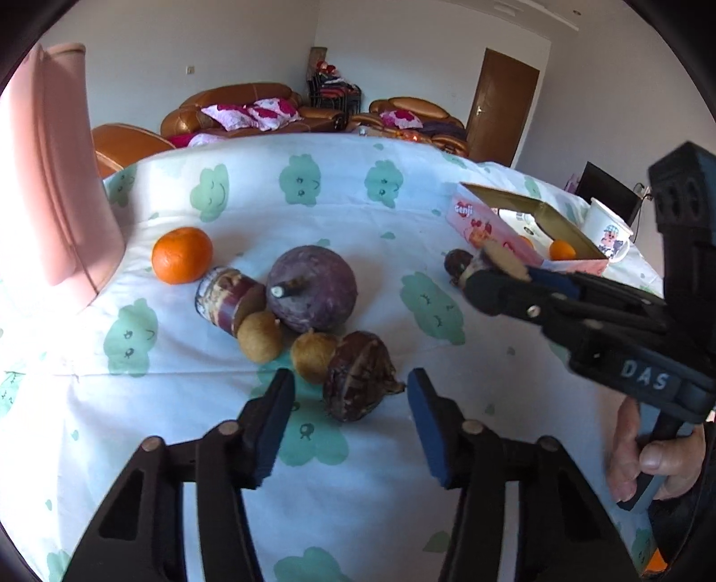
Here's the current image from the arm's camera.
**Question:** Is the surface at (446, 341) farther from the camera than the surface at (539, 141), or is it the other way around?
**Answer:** the surface at (539, 141)

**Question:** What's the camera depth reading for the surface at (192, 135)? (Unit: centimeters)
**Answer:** 98.6cm

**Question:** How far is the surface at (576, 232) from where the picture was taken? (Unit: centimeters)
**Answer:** 28.5cm

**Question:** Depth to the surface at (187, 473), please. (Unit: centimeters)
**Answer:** 6.1cm

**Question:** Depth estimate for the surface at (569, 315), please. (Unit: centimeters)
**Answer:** 8.0cm

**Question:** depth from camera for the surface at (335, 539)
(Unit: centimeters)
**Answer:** 8.6cm

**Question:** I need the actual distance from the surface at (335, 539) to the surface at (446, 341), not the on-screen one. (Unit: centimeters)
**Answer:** 13.5cm

